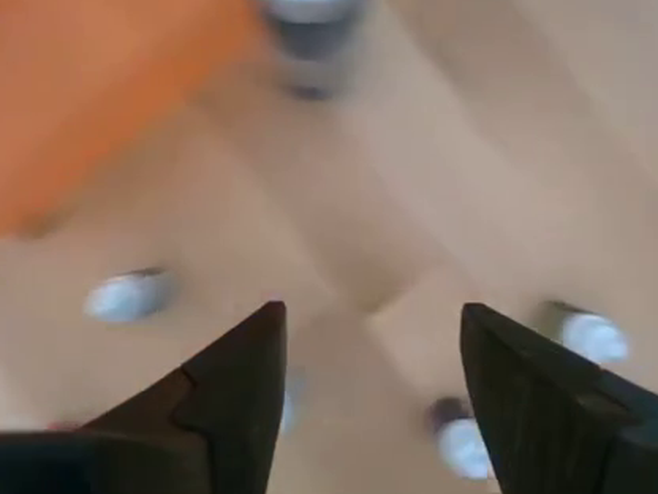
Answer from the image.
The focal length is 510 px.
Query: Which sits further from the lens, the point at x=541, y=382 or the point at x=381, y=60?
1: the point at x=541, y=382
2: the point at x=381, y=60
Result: 2
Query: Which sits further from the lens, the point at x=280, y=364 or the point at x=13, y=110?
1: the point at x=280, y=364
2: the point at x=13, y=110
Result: 2
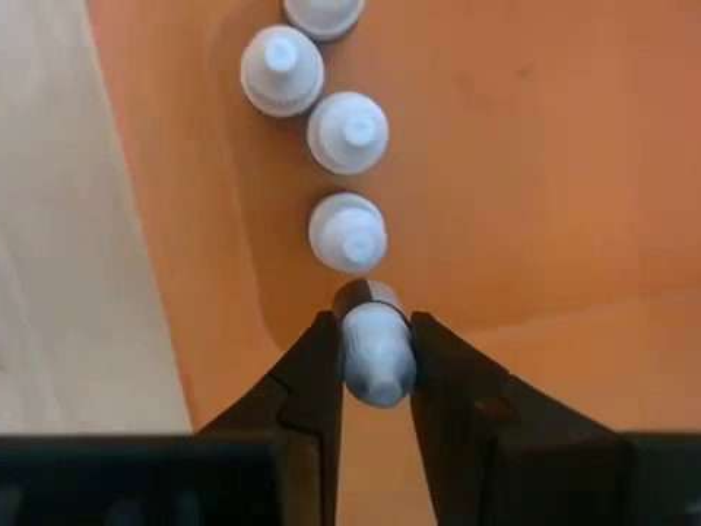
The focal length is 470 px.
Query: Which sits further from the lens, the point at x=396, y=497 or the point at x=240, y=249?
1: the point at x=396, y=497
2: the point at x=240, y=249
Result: 1
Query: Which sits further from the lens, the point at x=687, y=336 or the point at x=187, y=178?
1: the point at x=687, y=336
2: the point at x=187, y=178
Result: 1
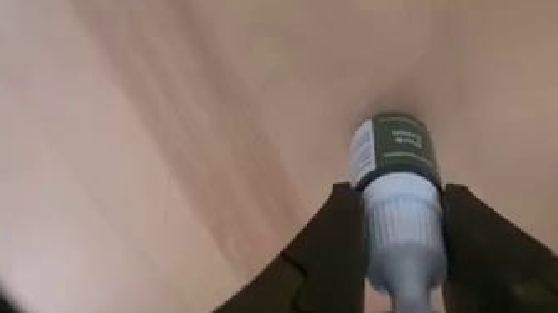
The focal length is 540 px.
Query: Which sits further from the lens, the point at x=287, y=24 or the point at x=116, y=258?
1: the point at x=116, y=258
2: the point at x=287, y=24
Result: 1
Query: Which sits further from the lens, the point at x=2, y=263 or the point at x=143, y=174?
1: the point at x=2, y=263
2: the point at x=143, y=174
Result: 1
